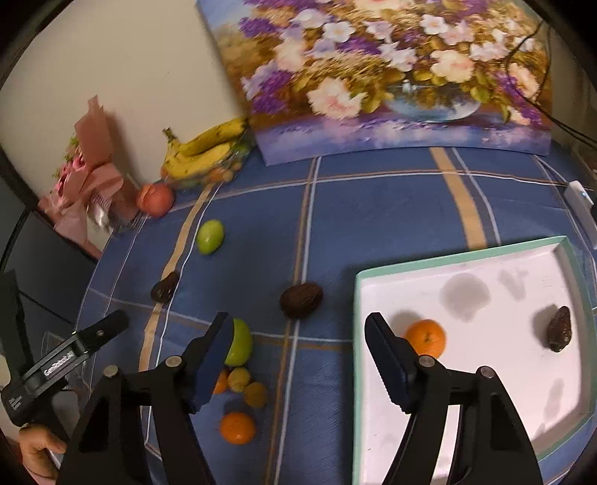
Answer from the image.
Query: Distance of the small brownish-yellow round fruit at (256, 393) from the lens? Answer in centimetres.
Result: The small brownish-yellow round fruit at (256, 393) sits about 18.2 centimetres away.
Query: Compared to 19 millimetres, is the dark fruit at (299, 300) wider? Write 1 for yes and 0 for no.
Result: 1
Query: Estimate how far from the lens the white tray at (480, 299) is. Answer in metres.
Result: I'd estimate 0.170 metres.
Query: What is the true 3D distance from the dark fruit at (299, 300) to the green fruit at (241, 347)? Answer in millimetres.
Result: The distance is about 73 millimetres.
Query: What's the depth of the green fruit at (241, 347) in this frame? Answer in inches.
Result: About 8.0 inches from the camera.
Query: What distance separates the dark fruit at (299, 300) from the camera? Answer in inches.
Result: It's about 8.4 inches away.
